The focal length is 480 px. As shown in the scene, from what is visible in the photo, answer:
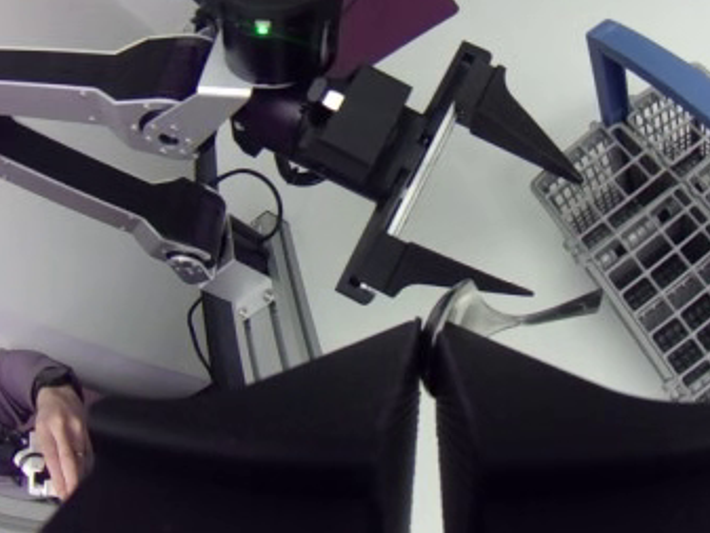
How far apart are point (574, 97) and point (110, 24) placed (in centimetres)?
256.8

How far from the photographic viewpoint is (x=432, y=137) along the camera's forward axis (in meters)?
0.259

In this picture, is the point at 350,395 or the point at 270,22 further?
the point at 270,22

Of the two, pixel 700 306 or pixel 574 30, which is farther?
pixel 574 30

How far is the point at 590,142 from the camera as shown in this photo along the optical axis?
26.4 centimetres

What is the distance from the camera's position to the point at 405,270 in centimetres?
25.3

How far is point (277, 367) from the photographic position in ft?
1.516

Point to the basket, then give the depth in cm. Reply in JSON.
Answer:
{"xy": [704, 272], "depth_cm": 20.4}

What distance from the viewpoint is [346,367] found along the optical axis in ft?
0.230

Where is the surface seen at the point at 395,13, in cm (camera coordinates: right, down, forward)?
(5.0, -37.0, 63.3)

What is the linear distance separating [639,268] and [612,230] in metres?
0.028

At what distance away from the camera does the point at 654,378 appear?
29.7cm

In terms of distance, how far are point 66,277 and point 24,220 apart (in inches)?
8.25

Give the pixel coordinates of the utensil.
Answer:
(470, 310)

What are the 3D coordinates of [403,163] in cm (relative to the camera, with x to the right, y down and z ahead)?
(2.5, -5.4, 24.8)

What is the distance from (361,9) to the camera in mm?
687

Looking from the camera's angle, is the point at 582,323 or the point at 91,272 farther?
the point at 91,272

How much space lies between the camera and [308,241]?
0.559m

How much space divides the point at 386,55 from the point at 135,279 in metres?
1.195
